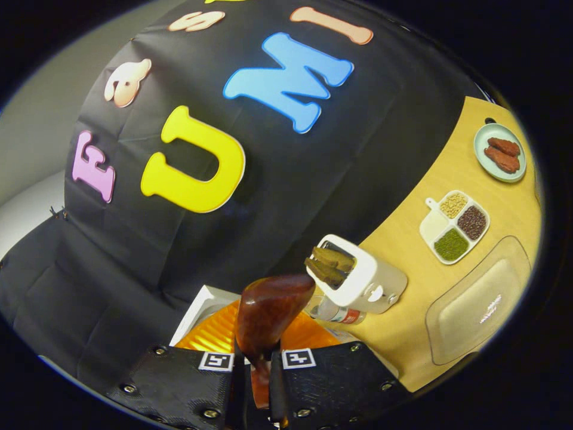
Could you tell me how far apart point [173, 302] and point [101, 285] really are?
42.9 centimetres.
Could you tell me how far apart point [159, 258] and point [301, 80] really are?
84.3 centimetres.
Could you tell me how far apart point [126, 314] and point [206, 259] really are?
61.4 centimetres.
